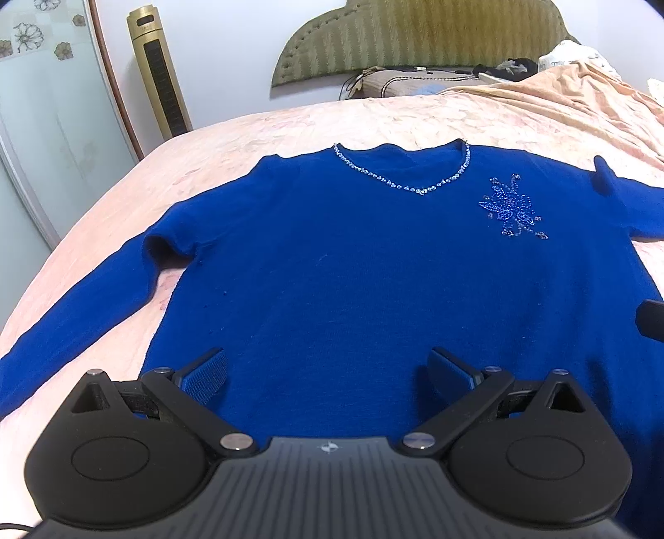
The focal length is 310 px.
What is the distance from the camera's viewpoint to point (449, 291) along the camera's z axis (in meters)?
0.18

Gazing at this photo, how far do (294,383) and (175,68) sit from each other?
1.48m

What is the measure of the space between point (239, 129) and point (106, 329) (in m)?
0.49

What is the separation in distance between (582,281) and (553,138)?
333 mm

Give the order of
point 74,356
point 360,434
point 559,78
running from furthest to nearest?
point 559,78 → point 74,356 → point 360,434

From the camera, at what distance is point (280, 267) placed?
0.22 m

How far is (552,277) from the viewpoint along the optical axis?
176 millimetres

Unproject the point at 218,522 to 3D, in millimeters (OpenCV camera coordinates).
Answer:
(-18, 41, 37)

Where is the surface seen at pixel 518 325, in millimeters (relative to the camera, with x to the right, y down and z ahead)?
(112, 30, 156)

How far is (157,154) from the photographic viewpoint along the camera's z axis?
0.56 metres

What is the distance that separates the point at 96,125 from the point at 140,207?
3.425ft

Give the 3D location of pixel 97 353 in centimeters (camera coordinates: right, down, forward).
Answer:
(-18.0, 6.2, 18.9)

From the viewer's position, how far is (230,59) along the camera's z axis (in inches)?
42.33

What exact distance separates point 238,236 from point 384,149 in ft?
0.67

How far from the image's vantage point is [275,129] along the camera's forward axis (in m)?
0.51

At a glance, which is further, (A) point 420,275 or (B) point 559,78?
(B) point 559,78

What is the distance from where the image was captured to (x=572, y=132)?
0.37 meters

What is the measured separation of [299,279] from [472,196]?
0.17 m

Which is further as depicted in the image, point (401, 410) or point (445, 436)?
point (401, 410)

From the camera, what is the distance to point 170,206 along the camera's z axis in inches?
13.61

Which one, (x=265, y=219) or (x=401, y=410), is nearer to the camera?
(x=401, y=410)

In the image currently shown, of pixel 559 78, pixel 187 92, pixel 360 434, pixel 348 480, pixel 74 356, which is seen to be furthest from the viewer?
pixel 187 92

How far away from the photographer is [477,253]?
20.4 centimetres
